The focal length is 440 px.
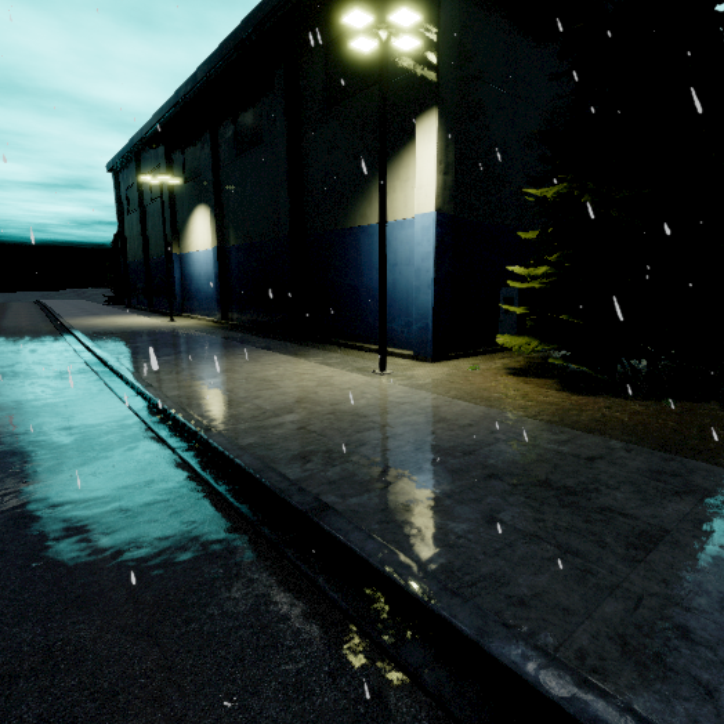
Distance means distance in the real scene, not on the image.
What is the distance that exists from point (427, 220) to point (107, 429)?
11.4 meters

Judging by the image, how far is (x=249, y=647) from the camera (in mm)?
3616

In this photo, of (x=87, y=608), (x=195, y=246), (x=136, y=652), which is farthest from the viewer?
(x=195, y=246)

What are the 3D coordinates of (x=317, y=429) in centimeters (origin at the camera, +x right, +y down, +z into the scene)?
(-79, 124, 818)

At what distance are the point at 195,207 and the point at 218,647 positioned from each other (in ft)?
117

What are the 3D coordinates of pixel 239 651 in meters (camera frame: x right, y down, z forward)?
(-0.96, 2.31, 3.58)

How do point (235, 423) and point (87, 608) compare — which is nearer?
point (87, 608)

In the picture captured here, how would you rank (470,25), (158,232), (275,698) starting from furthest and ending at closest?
(158,232), (470,25), (275,698)

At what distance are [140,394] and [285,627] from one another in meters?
9.21

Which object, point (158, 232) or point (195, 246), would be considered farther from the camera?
point (158, 232)

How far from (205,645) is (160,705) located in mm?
523

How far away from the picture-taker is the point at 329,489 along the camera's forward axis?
5750mm

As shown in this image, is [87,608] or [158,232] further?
[158,232]

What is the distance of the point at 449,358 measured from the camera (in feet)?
53.8

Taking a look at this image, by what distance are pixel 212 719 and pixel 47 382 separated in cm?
1351

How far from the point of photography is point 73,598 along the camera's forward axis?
14.0 feet

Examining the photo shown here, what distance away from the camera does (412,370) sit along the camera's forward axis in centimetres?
1448

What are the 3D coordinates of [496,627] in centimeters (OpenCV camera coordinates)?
(104, 205, 331)

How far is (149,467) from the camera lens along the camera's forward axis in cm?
726

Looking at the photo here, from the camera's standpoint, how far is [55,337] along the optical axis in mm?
24397

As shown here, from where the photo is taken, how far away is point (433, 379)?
13084mm

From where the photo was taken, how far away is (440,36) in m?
14.0

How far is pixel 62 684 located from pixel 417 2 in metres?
19.3
